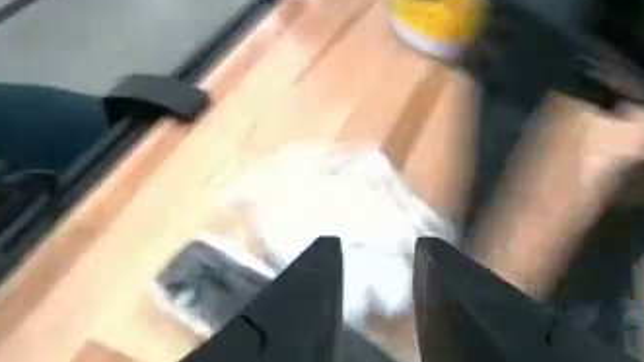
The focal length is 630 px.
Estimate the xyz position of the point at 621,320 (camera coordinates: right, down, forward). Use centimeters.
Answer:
(12.6, 5.8, 26.8)

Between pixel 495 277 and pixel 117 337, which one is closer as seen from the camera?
pixel 495 277

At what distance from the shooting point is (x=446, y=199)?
32.5 cm

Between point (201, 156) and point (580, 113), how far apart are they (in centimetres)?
22.4

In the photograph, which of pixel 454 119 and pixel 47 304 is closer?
pixel 47 304

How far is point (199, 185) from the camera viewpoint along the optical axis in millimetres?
331

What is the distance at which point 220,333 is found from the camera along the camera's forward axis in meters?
0.071

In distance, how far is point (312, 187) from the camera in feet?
0.989

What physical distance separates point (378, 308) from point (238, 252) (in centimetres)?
6.4

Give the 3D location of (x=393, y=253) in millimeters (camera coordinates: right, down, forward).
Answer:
(31, 32, 279)

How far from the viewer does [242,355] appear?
66mm

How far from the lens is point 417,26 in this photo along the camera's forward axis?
1.357 ft

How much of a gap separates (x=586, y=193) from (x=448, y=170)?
71 mm

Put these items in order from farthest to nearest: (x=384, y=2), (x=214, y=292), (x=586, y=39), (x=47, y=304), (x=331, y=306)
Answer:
(x=384, y=2) > (x=47, y=304) > (x=214, y=292) > (x=586, y=39) > (x=331, y=306)

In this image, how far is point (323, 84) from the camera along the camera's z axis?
15.62 inches

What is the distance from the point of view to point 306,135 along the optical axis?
1.183 ft

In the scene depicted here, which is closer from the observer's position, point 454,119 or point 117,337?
point 117,337

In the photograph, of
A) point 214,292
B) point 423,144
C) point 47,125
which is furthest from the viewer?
point 47,125

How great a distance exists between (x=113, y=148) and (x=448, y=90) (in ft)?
0.666

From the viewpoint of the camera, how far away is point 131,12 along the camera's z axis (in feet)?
6.488

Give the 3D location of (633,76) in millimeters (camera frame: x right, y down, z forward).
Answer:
(80, -27, 161)

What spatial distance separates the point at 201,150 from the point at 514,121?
0.740 ft

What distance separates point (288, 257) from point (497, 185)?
0.132 m
